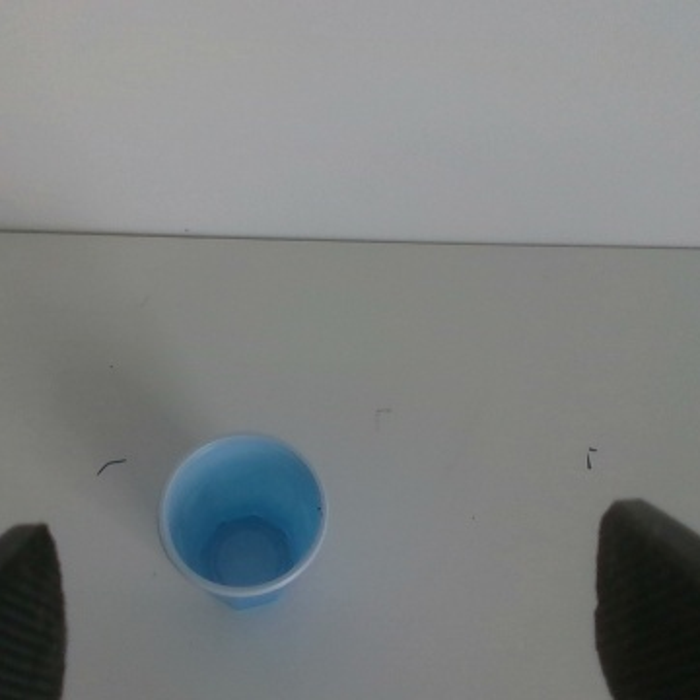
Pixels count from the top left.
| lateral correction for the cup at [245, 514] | left |
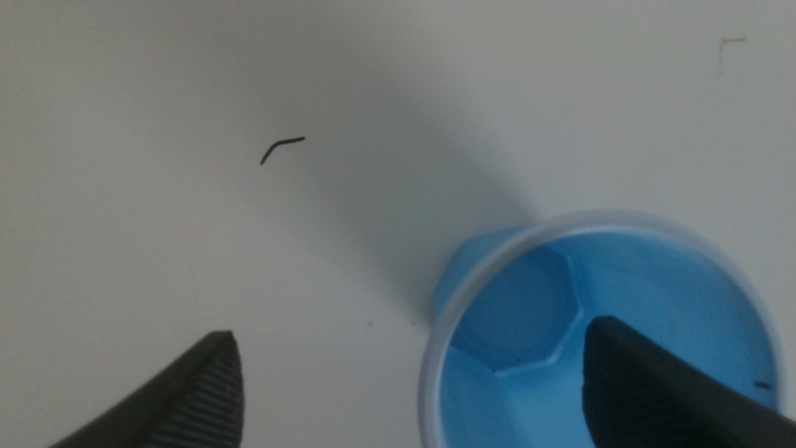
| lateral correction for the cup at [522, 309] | right |
